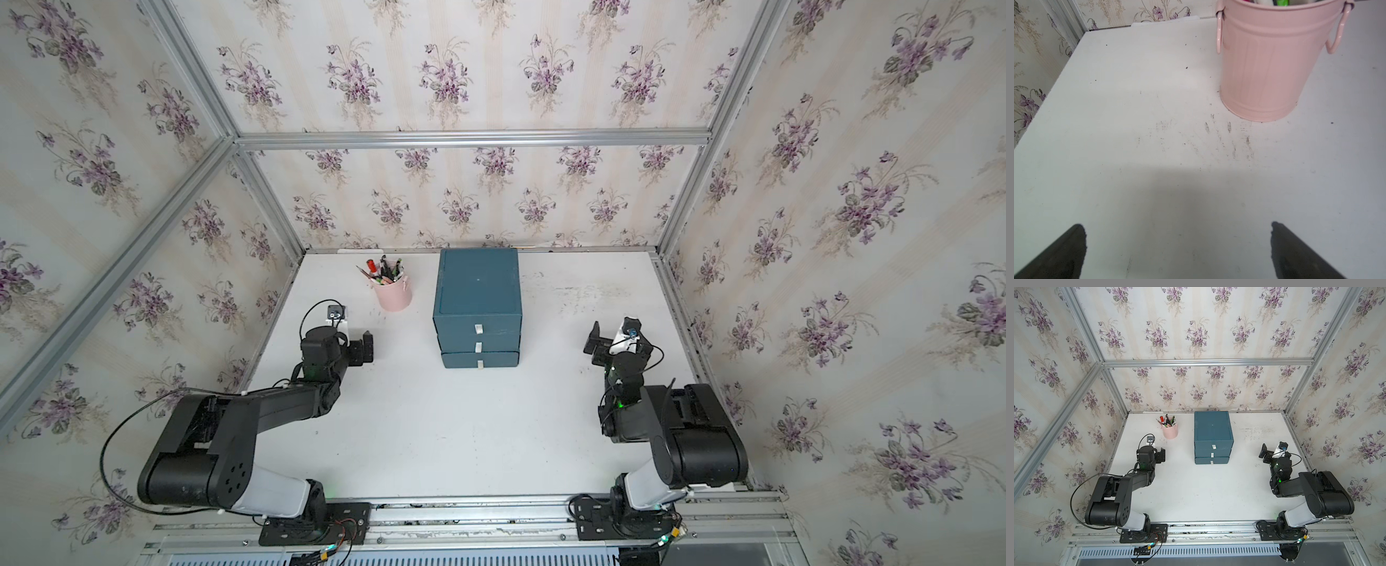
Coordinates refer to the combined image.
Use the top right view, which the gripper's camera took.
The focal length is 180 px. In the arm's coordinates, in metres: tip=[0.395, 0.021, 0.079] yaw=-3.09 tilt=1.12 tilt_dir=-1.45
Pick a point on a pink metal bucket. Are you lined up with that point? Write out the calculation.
Pink metal bucket: pixel (1268, 60)
Going straight down, the gripper lands at: (1193, 249)
Gap right in the picture ≈ 0.074 m
Gap up in the picture ≈ 0.117 m
Picture right, in the arm's axes = (cos(yaw), sin(yaw)) = (cos(-3.09), sin(-3.09)) = (-0.999, -0.052)
Picture up, in the arm's axes = (-sin(yaw), cos(yaw)) = (0.052, -0.999)
Move = gap right × picture right + gap up × picture up = 0.074 × (-0.999, -0.052) + 0.117 × (0.052, -0.999) = (-0.068, -0.121) m
Target = tip + move = (0.395, 0.021) + (-0.068, -0.121) = (0.327, -0.100) m
Length of the move = √((-0.068)² + (-0.121)²) = 0.139 m
Lined up (within 0.02 m)? 0.139 ≥ 0.02, so no
